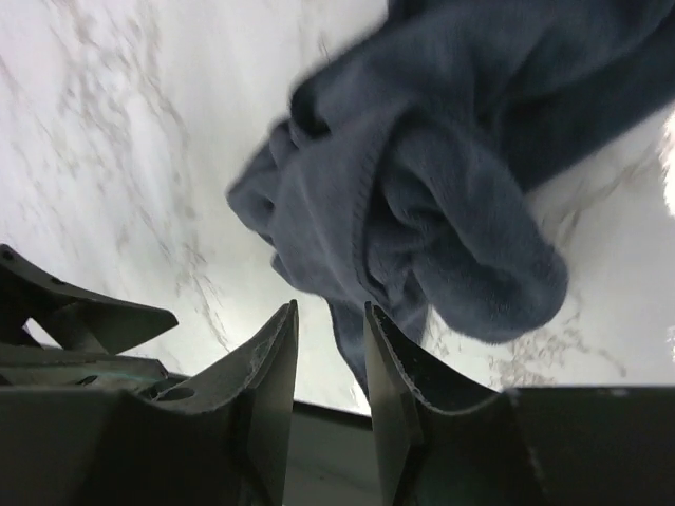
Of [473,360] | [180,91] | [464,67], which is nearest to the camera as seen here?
[464,67]

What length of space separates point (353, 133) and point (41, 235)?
0.531 metres

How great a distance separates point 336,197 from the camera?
16.3 centimetres

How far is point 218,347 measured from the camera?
38.4cm

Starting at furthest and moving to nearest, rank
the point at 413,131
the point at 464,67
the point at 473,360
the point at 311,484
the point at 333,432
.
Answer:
the point at 311,484
the point at 333,432
the point at 473,360
the point at 464,67
the point at 413,131

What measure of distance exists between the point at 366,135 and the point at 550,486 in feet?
0.447

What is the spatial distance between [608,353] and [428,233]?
0.393 ft

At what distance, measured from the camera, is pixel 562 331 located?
0.689 feet

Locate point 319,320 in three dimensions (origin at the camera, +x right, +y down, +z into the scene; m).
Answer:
(-0.013, 0.049, 0.301)

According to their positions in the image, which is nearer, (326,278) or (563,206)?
(563,206)

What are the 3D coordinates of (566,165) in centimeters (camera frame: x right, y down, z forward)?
(10.1, -3.9, 18.1)

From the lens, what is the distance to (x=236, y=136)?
0.289 metres

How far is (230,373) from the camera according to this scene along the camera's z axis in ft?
0.279

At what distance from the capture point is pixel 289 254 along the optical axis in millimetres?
220

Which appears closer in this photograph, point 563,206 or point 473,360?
point 563,206

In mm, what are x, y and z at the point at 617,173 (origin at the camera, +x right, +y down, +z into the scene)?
(120, -34, 177)

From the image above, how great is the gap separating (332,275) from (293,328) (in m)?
0.090

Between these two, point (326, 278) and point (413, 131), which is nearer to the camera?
point (413, 131)

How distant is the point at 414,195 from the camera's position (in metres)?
0.154

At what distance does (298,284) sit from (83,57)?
29.7 centimetres

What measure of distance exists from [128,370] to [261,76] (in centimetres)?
19.4

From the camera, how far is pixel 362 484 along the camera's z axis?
1.073ft

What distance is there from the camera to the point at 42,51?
388 millimetres
